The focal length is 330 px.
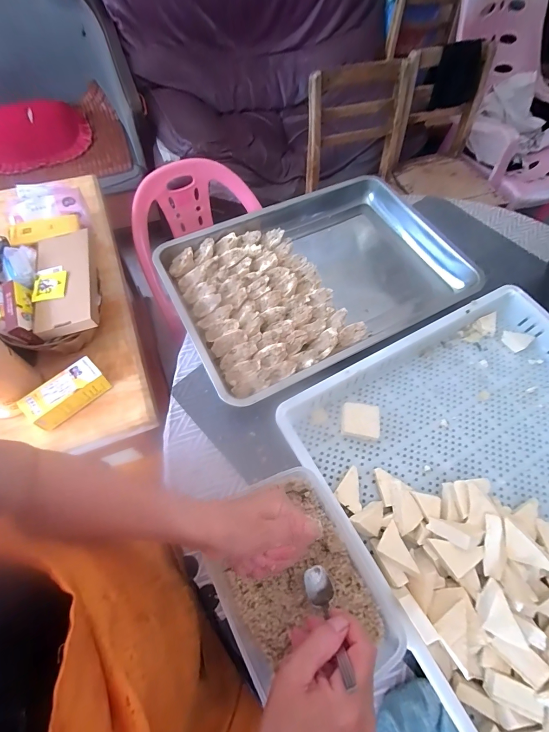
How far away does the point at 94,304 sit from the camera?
0.628 m

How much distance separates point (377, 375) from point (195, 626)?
0.400m

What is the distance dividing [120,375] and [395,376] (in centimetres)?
52.4

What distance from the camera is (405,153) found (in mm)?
1354

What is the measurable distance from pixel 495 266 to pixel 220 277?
53.0 cm

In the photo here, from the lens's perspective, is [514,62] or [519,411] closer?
[519,411]

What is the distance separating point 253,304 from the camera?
1.844 feet

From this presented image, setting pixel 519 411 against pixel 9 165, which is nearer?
pixel 519 411

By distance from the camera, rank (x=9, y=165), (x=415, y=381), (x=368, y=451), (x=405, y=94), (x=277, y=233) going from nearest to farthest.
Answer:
1. (x=368, y=451)
2. (x=415, y=381)
3. (x=277, y=233)
4. (x=405, y=94)
5. (x=9, y=165)

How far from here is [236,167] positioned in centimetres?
119.0

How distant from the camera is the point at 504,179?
4.562ft

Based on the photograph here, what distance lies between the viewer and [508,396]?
51.6 centimetres

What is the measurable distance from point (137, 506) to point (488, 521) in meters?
0.384

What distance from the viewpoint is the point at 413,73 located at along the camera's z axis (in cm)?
106.3

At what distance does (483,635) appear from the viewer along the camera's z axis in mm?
342

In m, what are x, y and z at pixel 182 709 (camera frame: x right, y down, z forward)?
(-0.086, 0.319, 0.311)

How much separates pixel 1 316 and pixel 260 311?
45.1cm

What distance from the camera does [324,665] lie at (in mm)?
271

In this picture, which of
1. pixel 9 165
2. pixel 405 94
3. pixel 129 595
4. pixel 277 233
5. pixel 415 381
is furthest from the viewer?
pixel 9 165

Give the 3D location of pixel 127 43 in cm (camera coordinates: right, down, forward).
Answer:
(-55.3, -121.4, 125.9)

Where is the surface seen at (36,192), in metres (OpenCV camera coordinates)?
(-0.562, -0.410, 0.791)

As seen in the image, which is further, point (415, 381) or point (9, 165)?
point (9, 165)

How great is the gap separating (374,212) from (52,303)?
66.4cm
